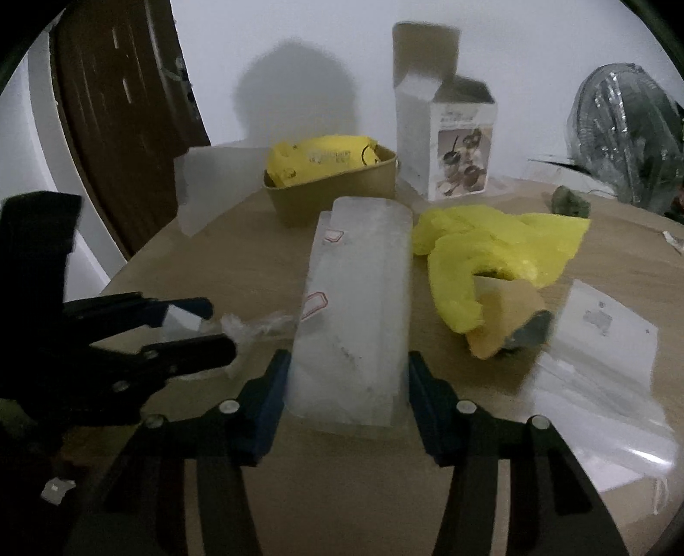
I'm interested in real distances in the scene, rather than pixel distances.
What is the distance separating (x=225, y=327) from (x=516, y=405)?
18.8 centimetres

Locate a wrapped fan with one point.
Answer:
[623, 139]

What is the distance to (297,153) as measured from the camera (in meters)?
0.294

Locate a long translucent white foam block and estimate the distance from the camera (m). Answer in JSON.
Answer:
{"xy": [355, 308], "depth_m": 0.122}

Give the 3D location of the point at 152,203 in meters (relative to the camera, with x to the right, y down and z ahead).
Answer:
(-0.810, -0.324, 0.887)

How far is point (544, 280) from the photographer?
150 mm

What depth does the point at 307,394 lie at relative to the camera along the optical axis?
10.1 centimetres

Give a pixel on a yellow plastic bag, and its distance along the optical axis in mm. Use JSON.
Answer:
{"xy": [493, 252], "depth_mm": 154}

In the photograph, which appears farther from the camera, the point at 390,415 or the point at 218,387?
the point at 218,387

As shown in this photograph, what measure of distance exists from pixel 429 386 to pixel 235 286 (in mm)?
216

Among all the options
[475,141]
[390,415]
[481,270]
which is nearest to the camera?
[390,415]

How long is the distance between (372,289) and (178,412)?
172 millimetres

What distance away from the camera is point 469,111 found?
212 millimetres

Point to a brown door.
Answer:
(122, 126)

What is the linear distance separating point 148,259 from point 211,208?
0.139 m

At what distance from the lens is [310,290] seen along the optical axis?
0.448 feet

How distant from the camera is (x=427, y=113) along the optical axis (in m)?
0.219

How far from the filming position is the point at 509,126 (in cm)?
44.9

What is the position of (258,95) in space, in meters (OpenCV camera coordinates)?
(-0.192, -0.418, 0.478)

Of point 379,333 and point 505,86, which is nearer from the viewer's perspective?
point 379,333

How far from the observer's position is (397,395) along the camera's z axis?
0.097m
